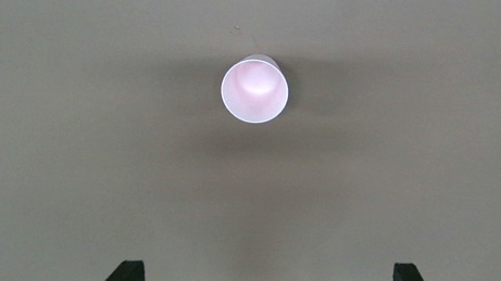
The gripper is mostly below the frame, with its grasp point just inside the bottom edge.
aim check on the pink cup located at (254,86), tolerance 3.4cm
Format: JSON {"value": false}
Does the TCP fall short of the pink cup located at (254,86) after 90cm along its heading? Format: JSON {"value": false}
